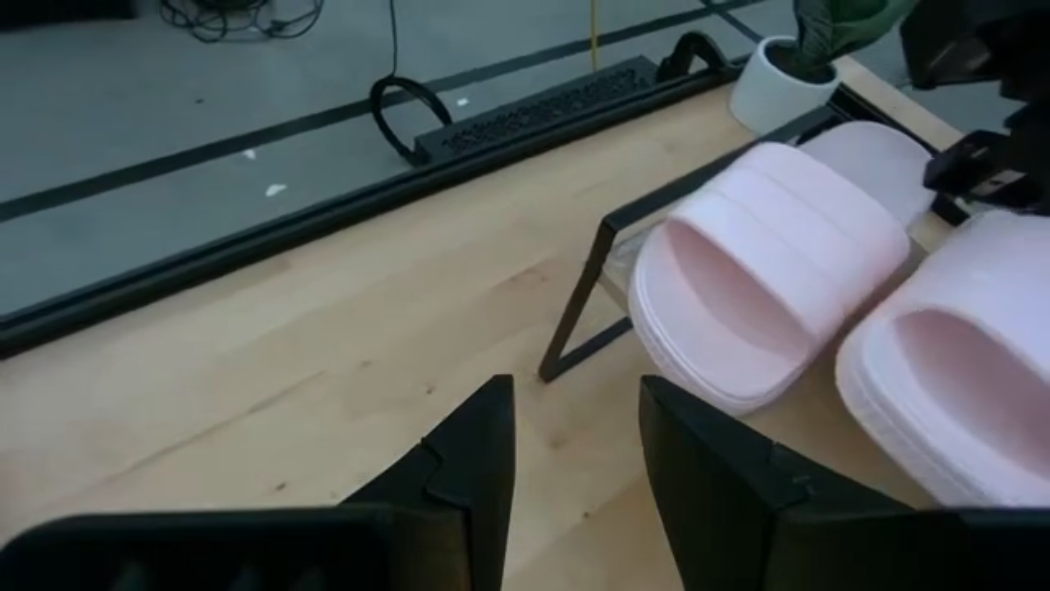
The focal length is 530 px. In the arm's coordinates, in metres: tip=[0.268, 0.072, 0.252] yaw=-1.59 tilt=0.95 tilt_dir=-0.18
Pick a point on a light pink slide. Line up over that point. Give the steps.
Light pink slide: at (942, 371)
Spot straight below the gripper: (457, 562)
Error right in the picture ≈ 0.186 m
Error up in the picture ≈ 0.054 m
Picture right, in the arm's axes = (cos(yaw), sin(yaw)) = (cos(-1.59), sin(-1.59)) = (-0.019, -1.000)
Picture up, in the arm's axes = (-sin(yaw), cos(yaw)) = (1.000, -0.019)
Move = error right × picture right + error up × picture up = 0.186 × (-0.019, -1.000) + 0.054 × (1.000, -0.019) = (0.050, -0.187) m
New position = tip + move = (0.268, 0.072) + (0.050, -0.187) = (0.318, -0.115) m
Length of the move = √(0.050² + (-0.187)²) = 0.194 m
Lined up already (within 0.02 m)? 0.194 ≥ 0.02, so no
